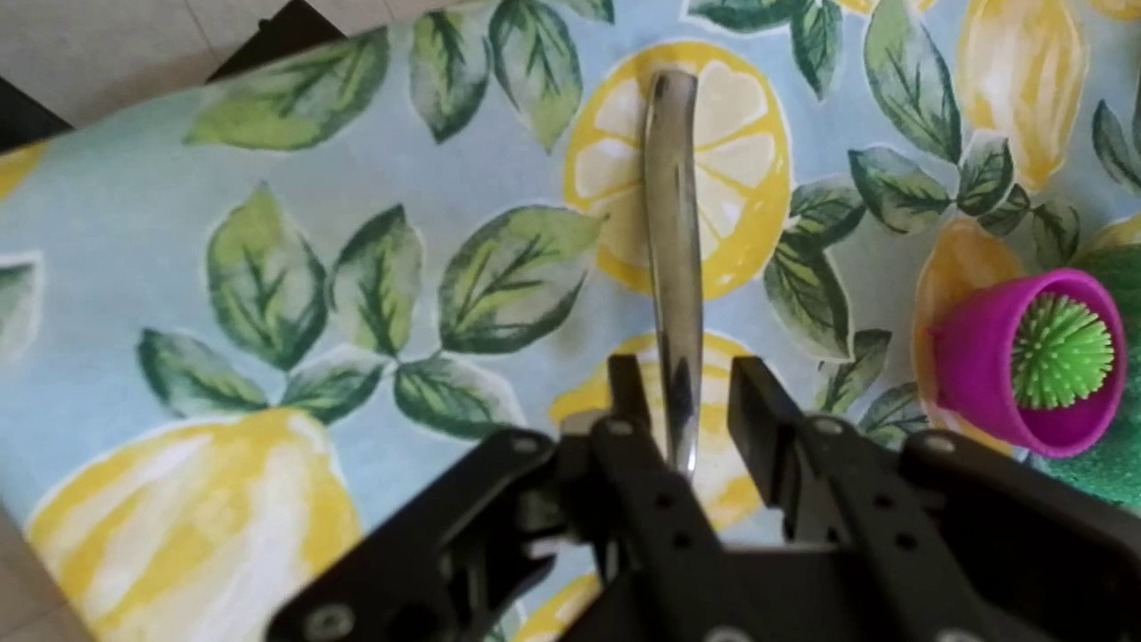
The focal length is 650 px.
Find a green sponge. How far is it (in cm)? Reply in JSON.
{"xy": [1100, 477], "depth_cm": 23.4}
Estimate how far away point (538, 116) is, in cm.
17.7
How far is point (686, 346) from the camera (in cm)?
18.4
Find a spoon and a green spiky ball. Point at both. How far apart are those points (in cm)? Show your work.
Spoon: pixel (677, 267), depth ≈ 18.5 cm
Green spiky ball: pixel (1060, 351), depth ≈ 20.7 cm
Offset across the image ≈ 12.7 cm
Depth offset = 20.7 - 18.5 = 2.2 cm
Straight-line distance = √(offset across the image² + depth offset²) = √(12.7² + 2.2²) = 12.9 cm
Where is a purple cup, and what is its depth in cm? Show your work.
Pixel: (972, 366)
Edge pixels: (1022, 278), (1040, 455)
Size in pixels = √((1040 - 1022)² + (455 - 278)²) = 178 px
True size ≈ 5.5 cm
Distance from the camera = focal length · true size / size in pixels = 650 · 5.5 / 178 = 20.1 cm
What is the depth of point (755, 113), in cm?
20.2
